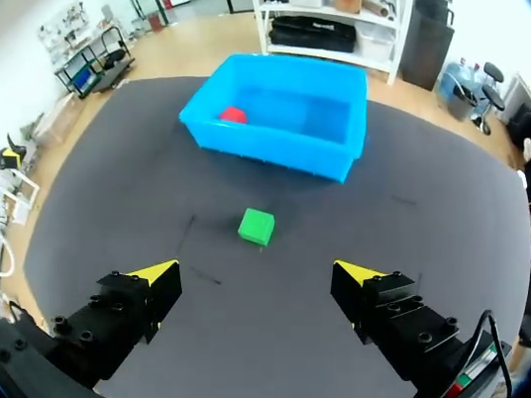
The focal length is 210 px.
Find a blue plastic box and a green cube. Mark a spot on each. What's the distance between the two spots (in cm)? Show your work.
Blue plastic box: pixel (304, 105), depth ≈ 31.9 cm
Green cube: pixel (258, 224), depth ≈ 21.9 cm
Gap in the image plane ≈ 19.1 cm
Depth gap = 31.9 - 21.9 = 10.0 cm
Straight-line distance = sqrt(gap in the image plane^2 + depth gap^2) = sqrt(19.1^2 + 10.0^2) = 21.6 cm
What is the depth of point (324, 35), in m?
1.262
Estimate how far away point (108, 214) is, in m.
0.280
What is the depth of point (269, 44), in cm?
150.2
